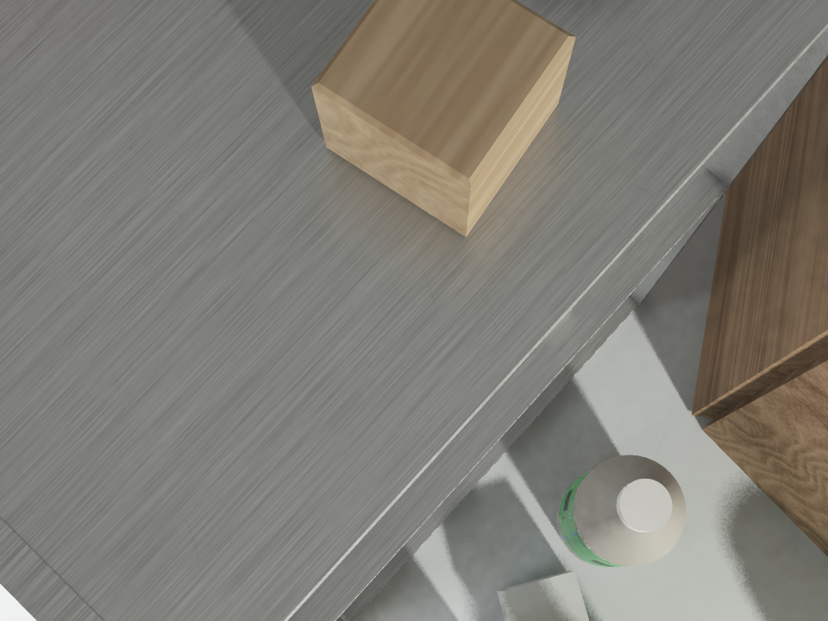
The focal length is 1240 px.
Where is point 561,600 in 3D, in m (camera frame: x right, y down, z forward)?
(0.098, 0.192, 0.821)

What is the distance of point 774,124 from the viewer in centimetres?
54.5

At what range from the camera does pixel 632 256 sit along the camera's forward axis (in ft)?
2.04

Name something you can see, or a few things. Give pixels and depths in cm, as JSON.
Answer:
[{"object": "bottle", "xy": [622, 513], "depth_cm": 70.7}]

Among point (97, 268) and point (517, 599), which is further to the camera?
point (517, 599)

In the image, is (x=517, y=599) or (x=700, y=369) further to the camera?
(x=700, y=369)

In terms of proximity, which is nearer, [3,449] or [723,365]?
[3,449]

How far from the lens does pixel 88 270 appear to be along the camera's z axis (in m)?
0.34

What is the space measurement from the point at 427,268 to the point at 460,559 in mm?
574

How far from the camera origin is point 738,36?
34.9 centimetres

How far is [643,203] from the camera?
0.34m

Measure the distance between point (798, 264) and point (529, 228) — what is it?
0.37 meters

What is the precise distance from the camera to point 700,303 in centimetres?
91.4

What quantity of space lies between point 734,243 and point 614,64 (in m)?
0.54

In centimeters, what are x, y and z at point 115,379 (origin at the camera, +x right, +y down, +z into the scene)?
(-8.0, 1.8, 33.2)

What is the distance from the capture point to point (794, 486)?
81.1cm

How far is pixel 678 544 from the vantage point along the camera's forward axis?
34.56 inches

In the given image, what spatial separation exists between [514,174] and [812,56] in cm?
19.8
